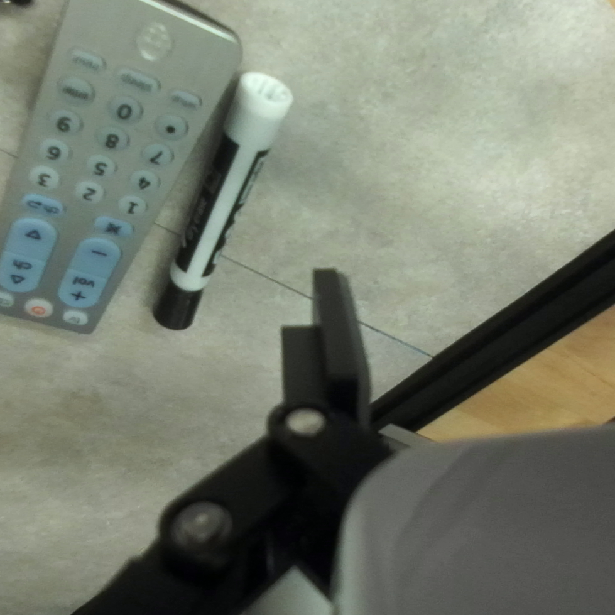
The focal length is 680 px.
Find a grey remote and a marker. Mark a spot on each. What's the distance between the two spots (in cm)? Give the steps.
Grey remote: at (142, 62), depth ≈ 19.0 cm
Marker: at (260, 105), depth ≈ 21.6 cm
Difference in the image plane ≈ 3.2 cm
Depth difference = 21.6 − 19.0 = 2.6 cm
Distance = √(difference in the image plane² + depth difference²) = √(3.2² + 2.6²) = 4.1 cm
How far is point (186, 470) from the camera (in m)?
0.416
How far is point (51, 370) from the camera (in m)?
0.333
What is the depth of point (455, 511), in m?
0.073
